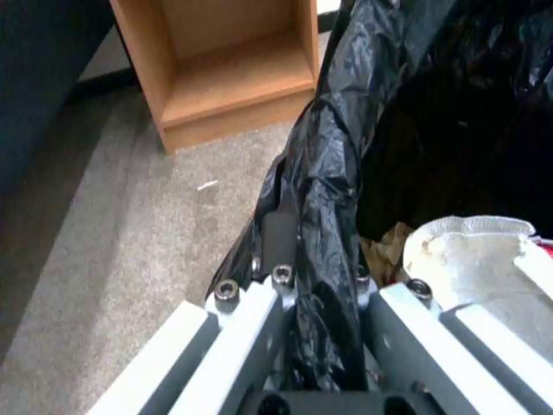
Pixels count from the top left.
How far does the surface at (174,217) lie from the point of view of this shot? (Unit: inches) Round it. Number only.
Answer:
23
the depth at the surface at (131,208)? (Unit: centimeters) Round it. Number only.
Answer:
63
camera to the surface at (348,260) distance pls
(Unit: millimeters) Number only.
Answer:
90
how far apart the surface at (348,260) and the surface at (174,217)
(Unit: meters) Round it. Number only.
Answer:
0.55
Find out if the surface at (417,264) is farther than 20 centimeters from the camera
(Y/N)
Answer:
N
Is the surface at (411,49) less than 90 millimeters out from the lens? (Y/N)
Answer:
N
